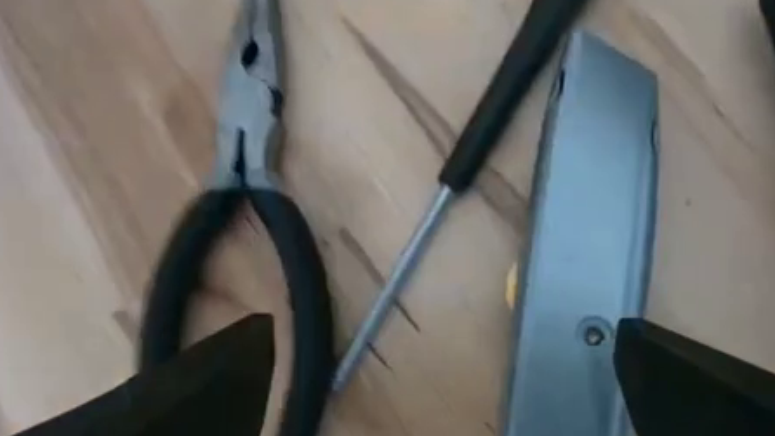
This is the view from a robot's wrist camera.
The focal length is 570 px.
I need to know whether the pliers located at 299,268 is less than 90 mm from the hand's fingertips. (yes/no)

yes

